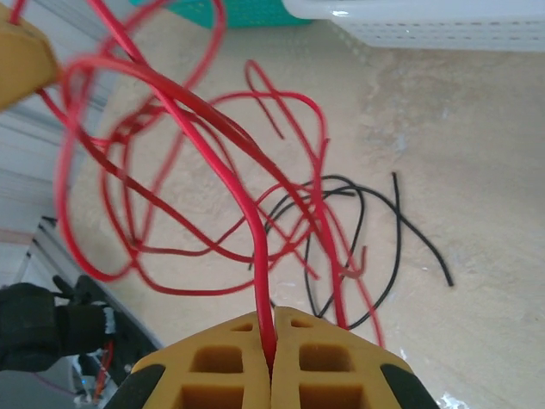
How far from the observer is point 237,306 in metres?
0.362

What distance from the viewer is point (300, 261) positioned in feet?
1.089

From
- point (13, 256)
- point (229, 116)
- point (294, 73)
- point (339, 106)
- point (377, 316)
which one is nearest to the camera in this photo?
point (377, 316)

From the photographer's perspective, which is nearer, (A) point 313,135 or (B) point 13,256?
(A) point 313,135

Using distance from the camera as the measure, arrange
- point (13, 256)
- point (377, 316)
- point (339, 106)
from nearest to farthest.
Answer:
point (377, 316), point (339, 106), point (13, 256)

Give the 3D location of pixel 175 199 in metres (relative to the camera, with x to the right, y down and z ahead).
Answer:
(-0.130, -0.007, 0.454)

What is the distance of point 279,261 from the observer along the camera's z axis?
1.135ft

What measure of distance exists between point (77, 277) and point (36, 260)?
0.517ft

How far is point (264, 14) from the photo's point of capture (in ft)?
1.260

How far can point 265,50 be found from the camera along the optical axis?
1.384 ft

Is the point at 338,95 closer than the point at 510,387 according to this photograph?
No

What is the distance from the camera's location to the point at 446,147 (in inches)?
11.10

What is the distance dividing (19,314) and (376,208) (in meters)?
0.386

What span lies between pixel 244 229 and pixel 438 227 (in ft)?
0.644

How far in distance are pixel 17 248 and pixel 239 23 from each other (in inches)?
23.32

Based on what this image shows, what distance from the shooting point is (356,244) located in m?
0.306

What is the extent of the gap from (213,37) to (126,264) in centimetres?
34.7

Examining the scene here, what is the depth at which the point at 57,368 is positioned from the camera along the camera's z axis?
1.715 feet

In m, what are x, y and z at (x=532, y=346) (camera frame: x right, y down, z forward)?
(0.174, 0.095, 0.226)

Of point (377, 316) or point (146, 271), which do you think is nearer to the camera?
point (377, 316)

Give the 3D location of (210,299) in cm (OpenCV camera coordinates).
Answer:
(-7.0, 10.7, 38.4)

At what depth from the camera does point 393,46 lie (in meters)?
0.312

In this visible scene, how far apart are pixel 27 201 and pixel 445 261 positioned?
0.705m
